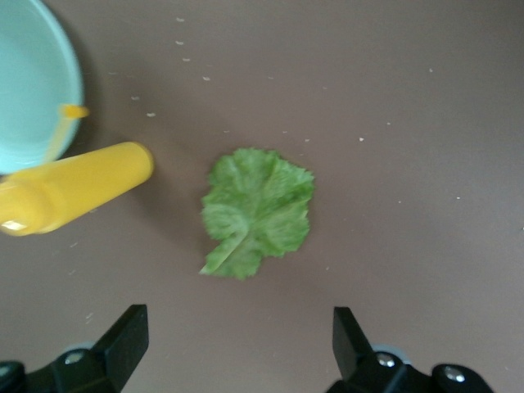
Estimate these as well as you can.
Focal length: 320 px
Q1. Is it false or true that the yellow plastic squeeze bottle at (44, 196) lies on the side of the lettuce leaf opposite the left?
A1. false

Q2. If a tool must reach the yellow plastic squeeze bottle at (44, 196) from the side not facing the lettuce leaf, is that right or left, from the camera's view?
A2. left

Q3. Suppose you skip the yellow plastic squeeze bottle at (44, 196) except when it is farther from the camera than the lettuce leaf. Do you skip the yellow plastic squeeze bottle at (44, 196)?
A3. yes

